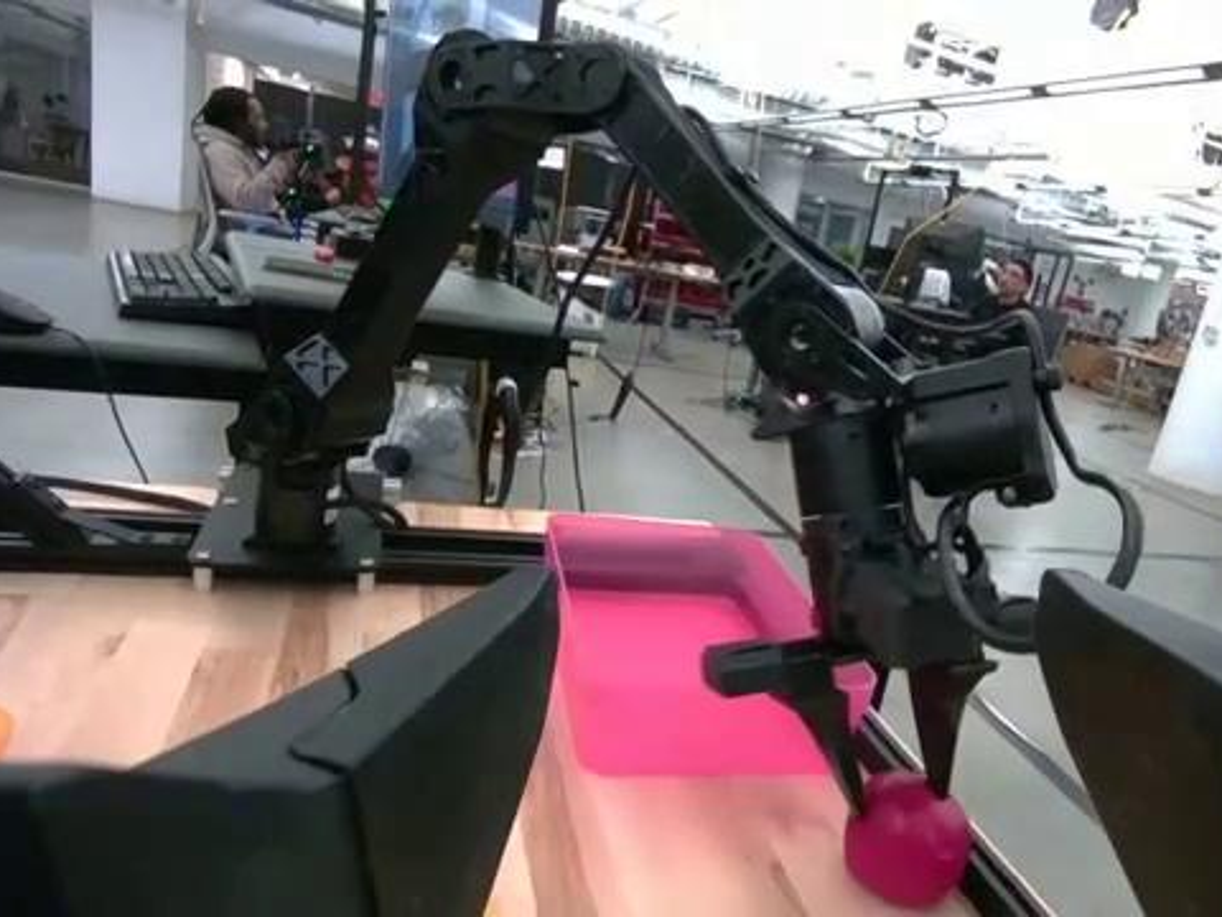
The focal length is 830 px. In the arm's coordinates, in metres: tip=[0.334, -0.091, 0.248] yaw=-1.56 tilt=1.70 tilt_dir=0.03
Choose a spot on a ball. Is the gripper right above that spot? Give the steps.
Ball: at (905, 836)
Spot straight below the gripper: below the picture
Error right in the picture ≈ 0.127 m
Error up in the picture ≈ 0.263 m
Picture right, in the arm's axes = (cos(yaw), sin(yaw)) = (cos(-1.56), sin(-1.56)) = (0.011, -1.000)
Picture up, in the arm's axes = (-sin(yaw), cos(yaw)) = (1.000, 0.011)
Move = error right × picture right + error up × picture up = 0.127 × (0.011, -1.000) + 0.263 × (1.000, 0.011) = (0.264, -0.124) m
Goal = tip + move = (0.334, -0.091) + (0.264, -0.124) = (0.598, -0.215) m
Distance to move = √(0.264² + (-0.124)²) = 0.292 m
Lined up (within 0.02 m)? 0.292 ≥ 0.02, so no
